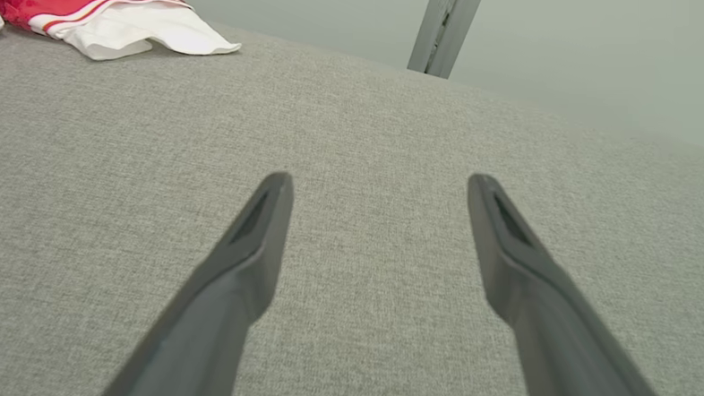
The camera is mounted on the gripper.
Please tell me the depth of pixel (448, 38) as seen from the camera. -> I'd say 0.703 m.
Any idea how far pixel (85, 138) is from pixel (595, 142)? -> My estimate is 0.404 m.
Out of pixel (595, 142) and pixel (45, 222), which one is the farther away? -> Pixel (595, 142) is further away.
